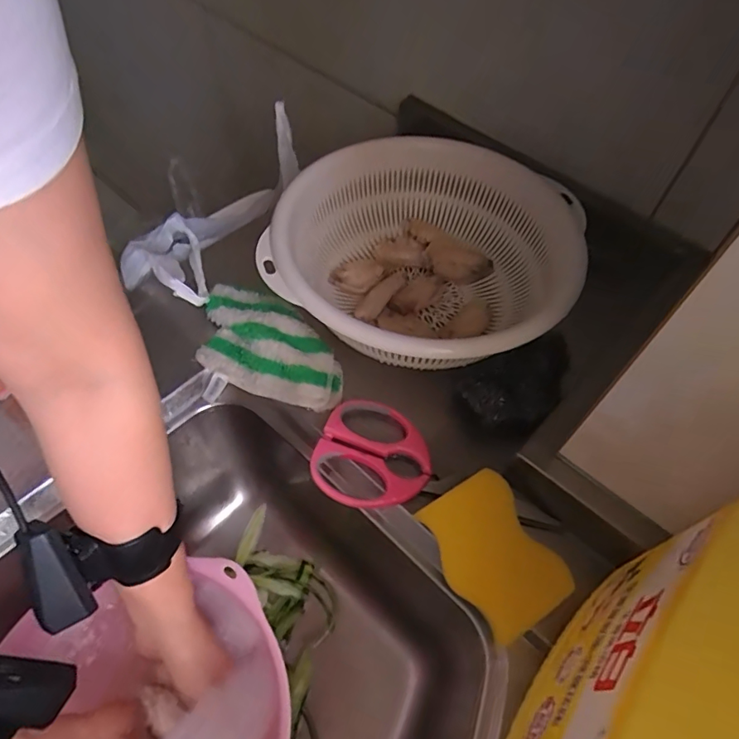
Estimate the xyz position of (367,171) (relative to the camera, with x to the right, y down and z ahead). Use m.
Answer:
(-0.002, -0.210, 0.535)

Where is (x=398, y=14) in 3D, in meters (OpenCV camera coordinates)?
(0.030, -0.377, 0.536)

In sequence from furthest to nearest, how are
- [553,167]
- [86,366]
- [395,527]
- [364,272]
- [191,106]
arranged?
[191,106], [553,167], [364,272], [395,527], [86,366]

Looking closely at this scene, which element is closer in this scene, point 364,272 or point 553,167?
point 364,272

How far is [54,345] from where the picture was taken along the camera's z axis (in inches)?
10.61

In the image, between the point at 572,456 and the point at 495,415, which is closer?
the point at 572,456

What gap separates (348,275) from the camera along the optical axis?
1.689 feet

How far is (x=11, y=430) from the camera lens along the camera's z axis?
0.422 metres

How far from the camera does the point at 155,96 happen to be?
1.176 metres

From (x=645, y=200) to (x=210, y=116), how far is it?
934mm

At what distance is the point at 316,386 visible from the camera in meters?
0.448

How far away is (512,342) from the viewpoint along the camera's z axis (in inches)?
14.87

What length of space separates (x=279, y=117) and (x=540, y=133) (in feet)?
0.919

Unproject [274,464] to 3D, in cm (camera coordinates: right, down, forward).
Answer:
(-11.3, 11.3, 59.8)

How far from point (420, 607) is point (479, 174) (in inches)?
17.60

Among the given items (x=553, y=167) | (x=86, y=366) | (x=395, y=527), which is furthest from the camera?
(x=553, y=167)

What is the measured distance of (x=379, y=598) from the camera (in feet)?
1.730

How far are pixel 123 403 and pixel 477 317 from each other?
0.323 meters

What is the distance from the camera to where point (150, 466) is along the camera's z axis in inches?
13.21

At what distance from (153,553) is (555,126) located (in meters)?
0.522

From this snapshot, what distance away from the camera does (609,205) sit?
1.799 ft

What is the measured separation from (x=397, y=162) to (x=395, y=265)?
0.358ft

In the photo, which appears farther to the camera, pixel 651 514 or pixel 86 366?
pixel 651 514
